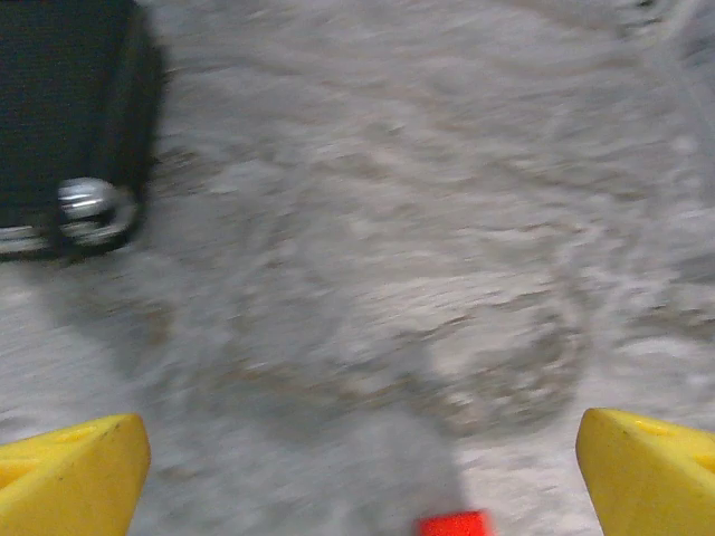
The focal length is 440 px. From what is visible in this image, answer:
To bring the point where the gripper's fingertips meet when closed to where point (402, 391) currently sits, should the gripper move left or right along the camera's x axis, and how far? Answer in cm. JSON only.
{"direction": "right", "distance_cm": 2.3}

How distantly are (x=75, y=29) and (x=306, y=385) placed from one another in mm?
264

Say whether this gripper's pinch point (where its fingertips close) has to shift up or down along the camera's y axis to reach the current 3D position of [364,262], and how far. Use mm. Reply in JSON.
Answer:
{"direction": "up", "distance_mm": 39}

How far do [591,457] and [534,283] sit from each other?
8.12 inches

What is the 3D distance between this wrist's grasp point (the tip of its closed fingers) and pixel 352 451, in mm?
153

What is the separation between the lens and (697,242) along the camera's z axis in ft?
0.981

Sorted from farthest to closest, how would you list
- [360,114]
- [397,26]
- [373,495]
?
[397,26] > [360,114] > [373,495]

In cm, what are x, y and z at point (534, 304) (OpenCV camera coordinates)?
(11.1, 2.3, 27.6)

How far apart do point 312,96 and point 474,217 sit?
0.169m

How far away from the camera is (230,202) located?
308mm

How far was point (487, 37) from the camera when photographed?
40.2cm

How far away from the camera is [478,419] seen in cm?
24.1

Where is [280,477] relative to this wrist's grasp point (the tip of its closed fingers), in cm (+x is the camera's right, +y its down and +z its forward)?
(-4.2, 7.4, 13.2)

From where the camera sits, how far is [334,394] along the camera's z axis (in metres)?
0.246

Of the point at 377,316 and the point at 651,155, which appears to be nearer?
the point at 377,316

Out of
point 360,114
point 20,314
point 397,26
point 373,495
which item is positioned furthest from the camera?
point 397,26

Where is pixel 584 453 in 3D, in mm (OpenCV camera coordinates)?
(48, 40, 92)

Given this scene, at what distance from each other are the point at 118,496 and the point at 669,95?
465 mm

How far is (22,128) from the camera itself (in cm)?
24.2

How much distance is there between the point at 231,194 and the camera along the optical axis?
0.311 m

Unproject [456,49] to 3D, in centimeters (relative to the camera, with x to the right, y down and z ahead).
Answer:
(8.7, -19.7, 39.2)

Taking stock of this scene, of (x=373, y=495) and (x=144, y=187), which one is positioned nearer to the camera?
(x=373, y=495)

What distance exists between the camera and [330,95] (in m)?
0.361

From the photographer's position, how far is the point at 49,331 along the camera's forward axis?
0.860 feet

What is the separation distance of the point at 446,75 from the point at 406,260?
0.189m

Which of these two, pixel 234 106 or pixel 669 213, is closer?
pixel 669 213
